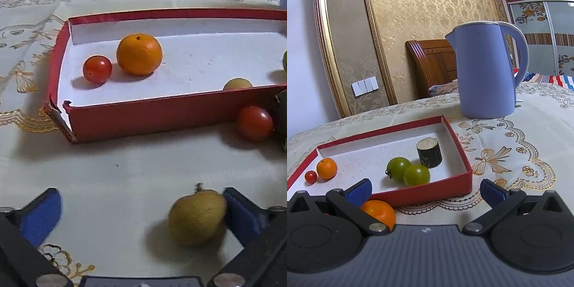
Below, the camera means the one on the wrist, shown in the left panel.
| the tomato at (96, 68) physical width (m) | 0.027 |
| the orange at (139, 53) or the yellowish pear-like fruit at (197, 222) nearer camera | yellowish pear-like fruit |
